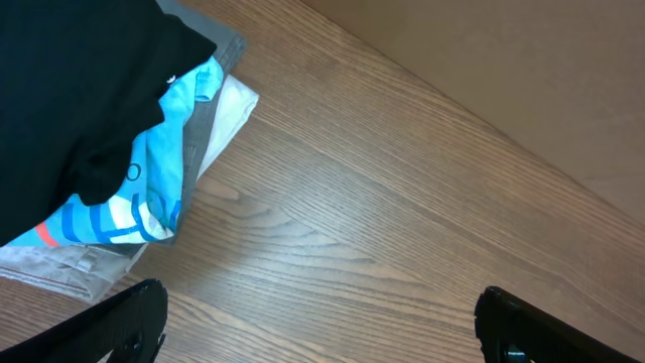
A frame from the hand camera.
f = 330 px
Question: What left-right shift would put the TCP in line with the black garment at pixel <93, 53> (centimetres)? Roughly is fine.
Answer: Left 16 cm.

Question: What advance is still needed to bring the fingertips level with the black garment at pixel <93, 53> (centimetres)? Roughly is fine.
Answer: 17 cm.

Question: What's the vertical misalignment between the gripper heading and the black garment at pixel <93, 53>, seen in the wrist cam (centimetres)? Roughly is fine.
Answer: Up 5 cm.

